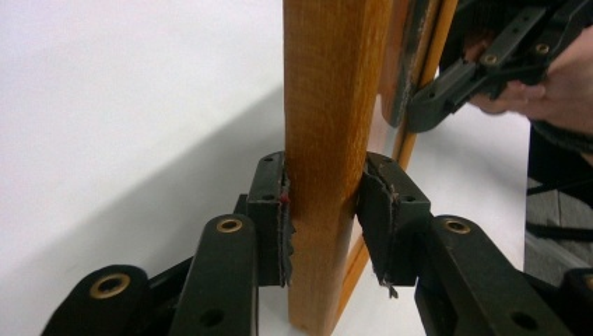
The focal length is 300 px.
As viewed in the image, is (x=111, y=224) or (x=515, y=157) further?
(x=515, y=157)

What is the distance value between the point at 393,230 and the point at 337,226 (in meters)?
0.022

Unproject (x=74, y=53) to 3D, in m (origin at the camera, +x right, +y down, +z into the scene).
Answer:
(-0.176, -0.091, 0.238)

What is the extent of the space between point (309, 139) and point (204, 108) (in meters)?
0.183

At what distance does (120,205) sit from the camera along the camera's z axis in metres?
0.176

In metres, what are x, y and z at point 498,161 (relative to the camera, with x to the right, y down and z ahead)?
(0.216, -0.007, 0.322)

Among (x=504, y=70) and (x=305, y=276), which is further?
(x=504, y=70)

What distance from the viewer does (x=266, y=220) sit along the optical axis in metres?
0.076

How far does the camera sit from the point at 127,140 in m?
0.204

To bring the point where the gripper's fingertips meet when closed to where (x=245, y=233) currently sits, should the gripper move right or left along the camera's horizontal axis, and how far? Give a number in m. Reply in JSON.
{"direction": "left", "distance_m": 0.021}

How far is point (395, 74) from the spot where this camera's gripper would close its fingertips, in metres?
0.049

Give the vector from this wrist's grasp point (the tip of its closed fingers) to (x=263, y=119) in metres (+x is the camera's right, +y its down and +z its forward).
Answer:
(-0.038, -0.043, 0.144)

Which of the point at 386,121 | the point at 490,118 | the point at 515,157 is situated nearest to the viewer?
the point at 386,121

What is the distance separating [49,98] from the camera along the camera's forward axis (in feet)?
0.674

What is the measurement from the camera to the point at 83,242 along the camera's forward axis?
0.516 feet

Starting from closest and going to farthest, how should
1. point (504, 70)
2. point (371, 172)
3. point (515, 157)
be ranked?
1. point (371, 172)
2. point (504, 70)
3. point (515, 157)

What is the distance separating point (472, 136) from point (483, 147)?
0.057 feet

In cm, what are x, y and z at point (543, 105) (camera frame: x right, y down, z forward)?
(18.9, -4.8, 23.1)

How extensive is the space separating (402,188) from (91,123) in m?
0.210

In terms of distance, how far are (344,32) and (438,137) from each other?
0.286 m

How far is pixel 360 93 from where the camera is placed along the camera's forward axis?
0.072 m

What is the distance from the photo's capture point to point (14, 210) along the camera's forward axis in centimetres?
15.7

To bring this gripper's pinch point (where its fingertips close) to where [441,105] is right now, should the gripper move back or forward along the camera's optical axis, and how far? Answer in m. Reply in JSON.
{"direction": "forward", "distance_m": 0.047}

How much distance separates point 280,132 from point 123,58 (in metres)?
0.145

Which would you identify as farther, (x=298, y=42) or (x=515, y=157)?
(x=515, y=157)

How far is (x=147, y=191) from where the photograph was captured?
18.6cm

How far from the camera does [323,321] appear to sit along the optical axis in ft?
0.424
